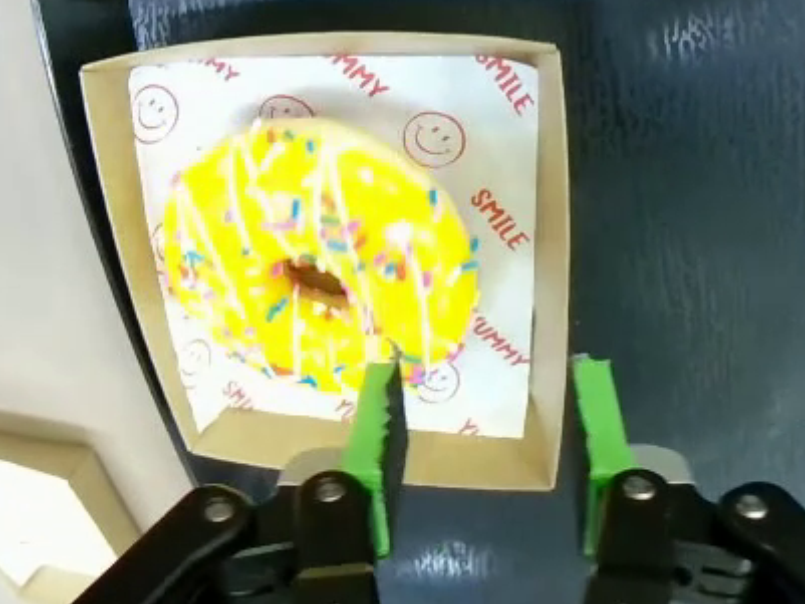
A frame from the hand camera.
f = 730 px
Question: Now find how far the cardboard box located at [261, 440] is from the yellow-iced donut located at [320, 251].
(A) 14.1cm (B) 9.4cm (C) 21.3cm
Answer: B

Question: Tell me how wide the yellow-iced donut is.
(A) 3.3cm (B) 14.8cm (C) 5.5cm (D) 9.0cm
Answer: D

Question: If I'm looking through this camera, how far away is the yellow-iced donut?
(A) 38.2cm (B) 18.9cm (C) 77.2cm
Answer: B

